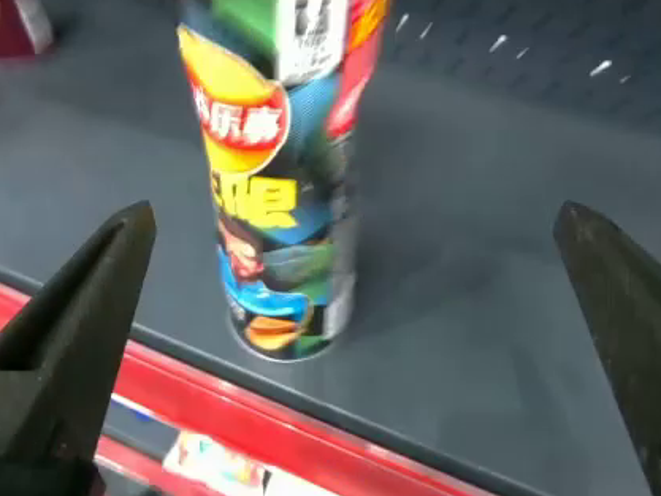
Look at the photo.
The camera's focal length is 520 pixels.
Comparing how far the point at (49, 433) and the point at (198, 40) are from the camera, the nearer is the point at (49, 433).
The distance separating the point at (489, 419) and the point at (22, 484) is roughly 23.2 cm.
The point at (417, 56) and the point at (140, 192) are 24.5 cm apart.
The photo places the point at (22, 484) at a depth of 6.1 cm.
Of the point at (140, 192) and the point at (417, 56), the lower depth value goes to the point at (140, 192).
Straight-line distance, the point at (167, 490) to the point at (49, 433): 63.0 cm.
